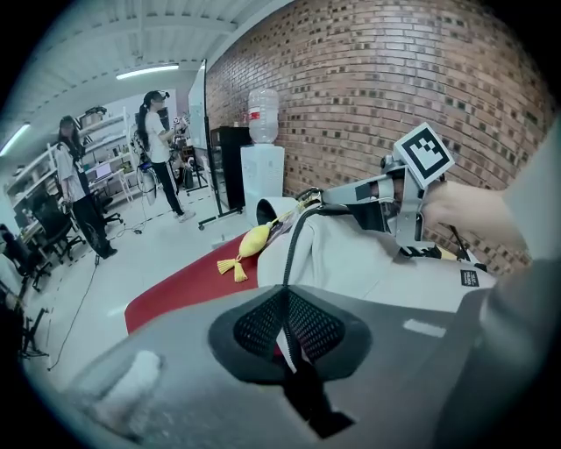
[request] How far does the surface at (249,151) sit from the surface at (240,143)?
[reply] roughly 51.5 cm
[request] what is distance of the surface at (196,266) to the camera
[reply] roughly 20.4 cm
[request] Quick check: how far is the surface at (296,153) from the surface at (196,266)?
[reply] roughly 121.2 cm
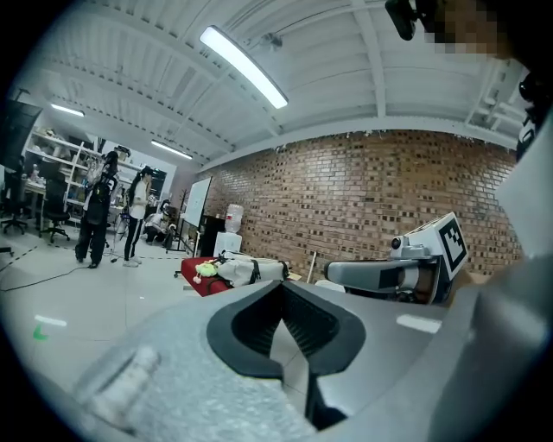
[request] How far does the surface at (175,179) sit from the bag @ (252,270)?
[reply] roughly 506.9 cm
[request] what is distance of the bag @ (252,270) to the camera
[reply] roughly 56.5 cm
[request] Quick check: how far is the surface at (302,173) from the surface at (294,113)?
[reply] roughly 111.0 cm
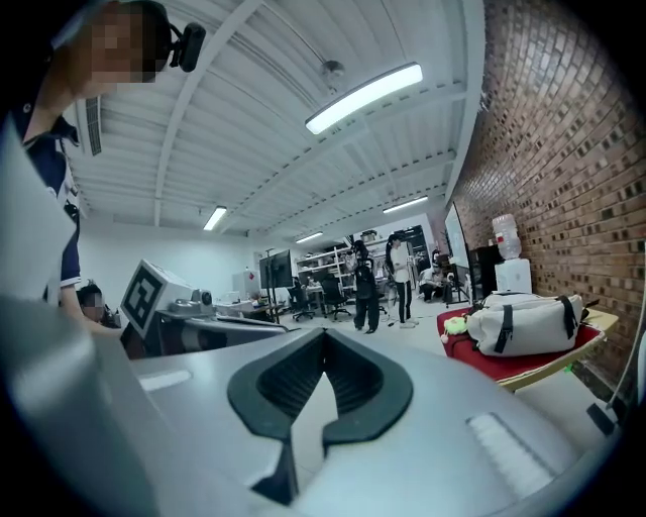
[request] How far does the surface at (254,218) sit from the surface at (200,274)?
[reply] roughly 207.4 cm
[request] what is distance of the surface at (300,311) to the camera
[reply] roughly 430.8 cm
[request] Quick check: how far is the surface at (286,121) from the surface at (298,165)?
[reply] roughly 70.3 cm
